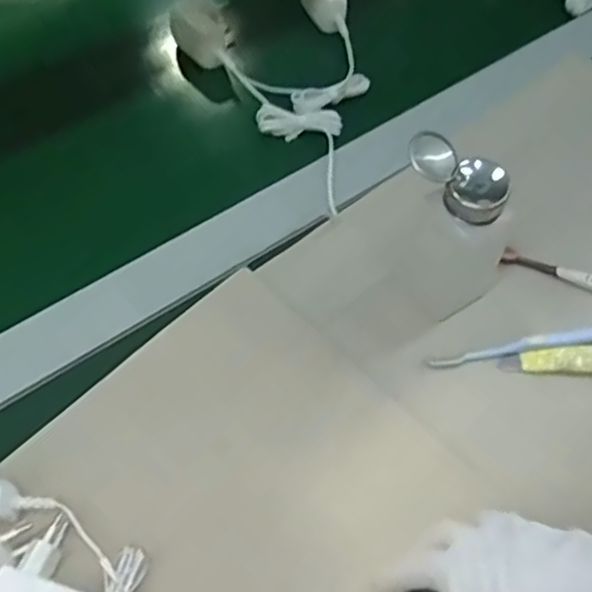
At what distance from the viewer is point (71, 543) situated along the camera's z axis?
429mm

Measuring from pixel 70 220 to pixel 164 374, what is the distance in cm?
21.3

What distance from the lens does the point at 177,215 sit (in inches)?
24.54

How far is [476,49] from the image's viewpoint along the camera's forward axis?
849 mm

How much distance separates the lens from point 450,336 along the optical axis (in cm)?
53.1

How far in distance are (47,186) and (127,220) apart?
76 mm

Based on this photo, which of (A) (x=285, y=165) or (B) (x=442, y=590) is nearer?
(B) (x=442, y=590)

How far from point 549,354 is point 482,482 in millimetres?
119

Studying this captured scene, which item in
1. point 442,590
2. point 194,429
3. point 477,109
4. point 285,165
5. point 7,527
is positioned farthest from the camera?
point 477,109

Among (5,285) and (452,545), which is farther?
(5,285)

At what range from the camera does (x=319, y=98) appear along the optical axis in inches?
24.57

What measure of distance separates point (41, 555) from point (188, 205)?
0.32 meters

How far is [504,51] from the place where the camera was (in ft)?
2.64

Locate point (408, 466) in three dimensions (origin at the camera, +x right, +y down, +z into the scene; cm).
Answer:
(7.9, 12.0, 46.8)

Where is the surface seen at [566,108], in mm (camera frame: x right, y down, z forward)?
(306, -212, 743)

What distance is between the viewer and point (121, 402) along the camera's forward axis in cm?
50.2

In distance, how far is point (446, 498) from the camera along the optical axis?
0.45 metres

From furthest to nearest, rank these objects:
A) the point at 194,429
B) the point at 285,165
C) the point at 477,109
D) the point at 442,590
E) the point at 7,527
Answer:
the point at 477,109, the point at 285,165, the point at 194,429, the point at 7,527, the point at 442,590

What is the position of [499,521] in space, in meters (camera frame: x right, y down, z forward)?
(0.123, 0.136, 0.396)

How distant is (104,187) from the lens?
2.055 feet

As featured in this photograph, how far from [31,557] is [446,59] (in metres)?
0.80
